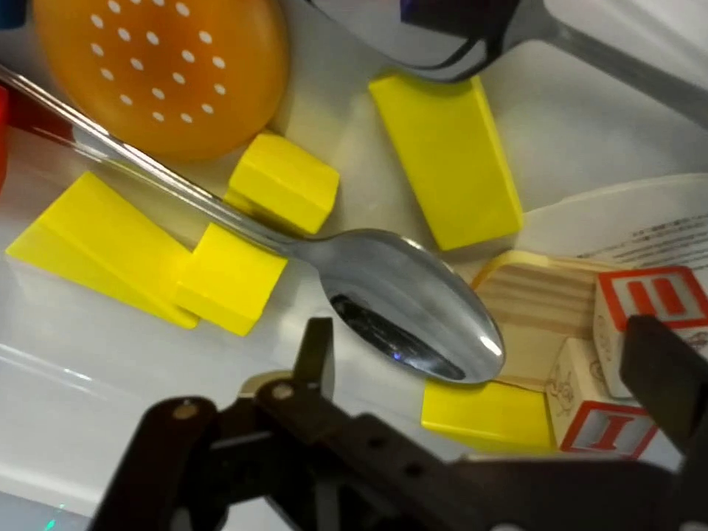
Q1. Report the depth difference of the point at (179, 336) with respect to the point at (254, 130). (Unit: m) No need to be exact.
A1. 0.07

Q2. Report the depth difference of the point at (48, 414) with respect to the point at (71, 28). (Unit: m) No need to be exact.
A2. 0.13

Q3. What depth does the camera see the point at (130, 240) at, in m? No need to be exact.
A3. 0.19

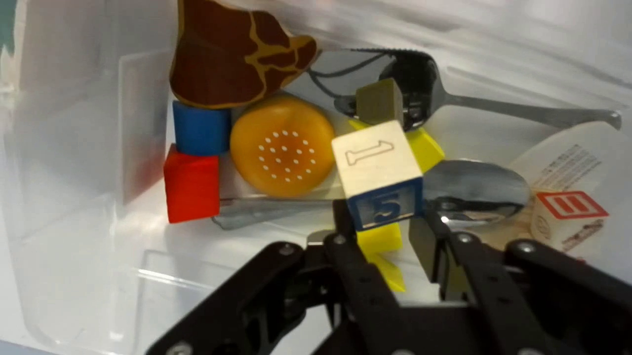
Q4. Report the depth difference of the point at (66, 279) with respect to the point at (427, 95). (Unit: m) No need to be exact.
A4. 0.10

Q5. What depth does the camera see the point at (587, 38) at, in m? No need to be exact.
A5. 0.21

